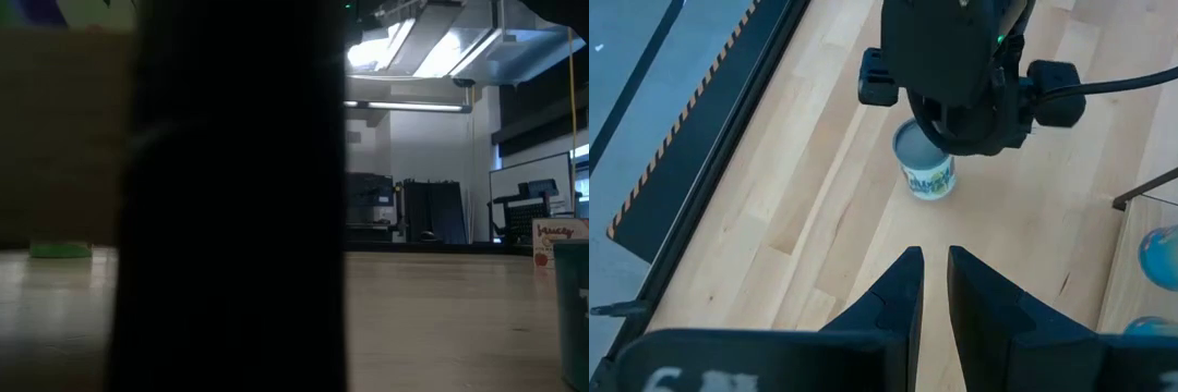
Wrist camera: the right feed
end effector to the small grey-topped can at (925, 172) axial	26.3 centimetres
